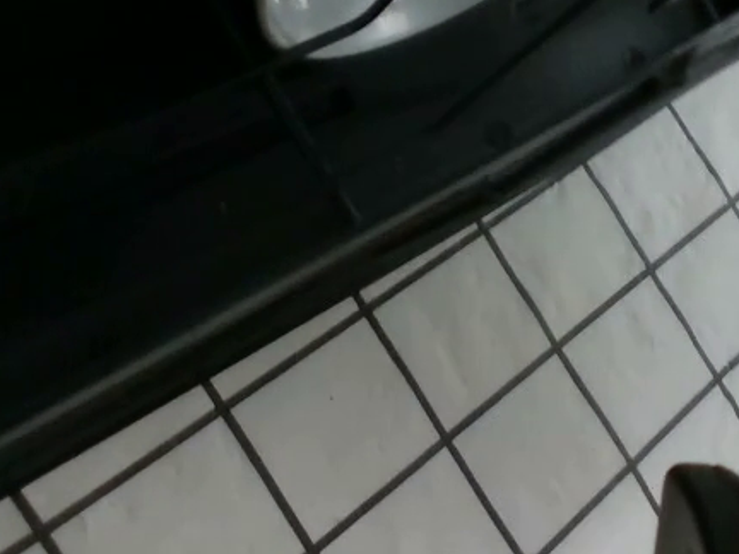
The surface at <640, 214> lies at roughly 34.7 cm from the camera.
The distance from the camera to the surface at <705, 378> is 33.6 cm.
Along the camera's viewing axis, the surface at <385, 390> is 27.5 cm out.
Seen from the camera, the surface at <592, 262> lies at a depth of 32.8 cm.
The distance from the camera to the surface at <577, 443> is 30.3 cm.
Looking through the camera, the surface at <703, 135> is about 37.7 cm away.
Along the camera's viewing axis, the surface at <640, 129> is 36.3 cm out.
